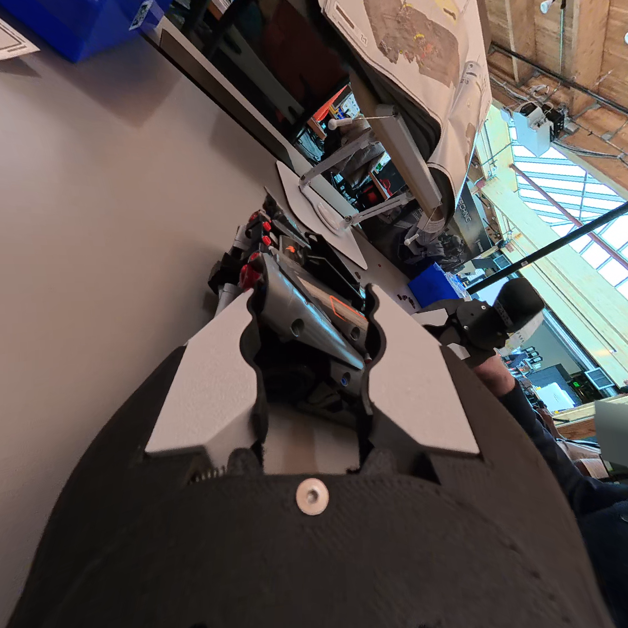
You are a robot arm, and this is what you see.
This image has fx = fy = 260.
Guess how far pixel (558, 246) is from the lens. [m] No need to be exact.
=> 1.5 m
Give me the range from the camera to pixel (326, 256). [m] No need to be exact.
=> 0.2 m
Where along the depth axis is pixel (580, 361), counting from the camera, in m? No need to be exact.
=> 4.9 m
